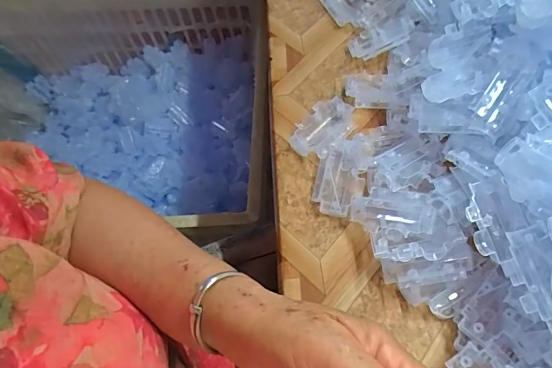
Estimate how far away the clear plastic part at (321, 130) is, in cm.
39.1
